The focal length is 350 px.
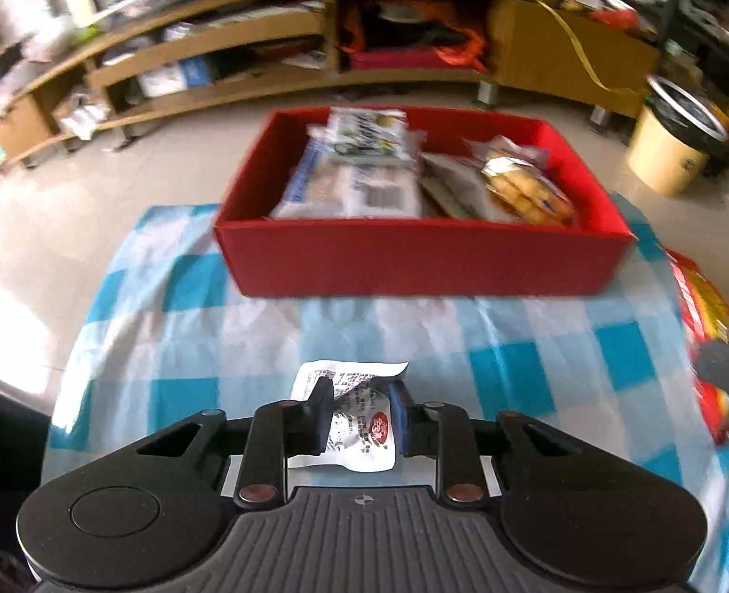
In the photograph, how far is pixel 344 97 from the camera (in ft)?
2.838

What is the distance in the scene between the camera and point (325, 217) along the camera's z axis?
0.677ft

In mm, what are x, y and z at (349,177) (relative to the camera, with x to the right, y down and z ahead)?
(-10, -78, 221)

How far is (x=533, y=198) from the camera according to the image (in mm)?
233

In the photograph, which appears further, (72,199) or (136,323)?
(72,199)

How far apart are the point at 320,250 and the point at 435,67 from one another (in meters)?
0.753

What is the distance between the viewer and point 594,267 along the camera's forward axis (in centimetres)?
21.4

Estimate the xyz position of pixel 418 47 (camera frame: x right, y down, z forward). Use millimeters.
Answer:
(129, -602, 688)

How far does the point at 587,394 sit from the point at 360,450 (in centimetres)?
17.0

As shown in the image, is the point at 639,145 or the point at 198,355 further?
the point at 639,145

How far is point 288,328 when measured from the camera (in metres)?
0.237

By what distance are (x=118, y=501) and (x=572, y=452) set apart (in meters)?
0.096

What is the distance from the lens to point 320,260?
21.7cm

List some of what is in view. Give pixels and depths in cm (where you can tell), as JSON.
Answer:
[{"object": "small white snack sachet", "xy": [353, 414]}, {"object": "blue-and-white checked cloth", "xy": [529, 348], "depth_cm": 22.7}]

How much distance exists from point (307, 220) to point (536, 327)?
0.175 m

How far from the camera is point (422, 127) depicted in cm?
31.4

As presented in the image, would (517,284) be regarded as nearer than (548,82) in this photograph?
Yes

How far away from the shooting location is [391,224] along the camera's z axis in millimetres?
192
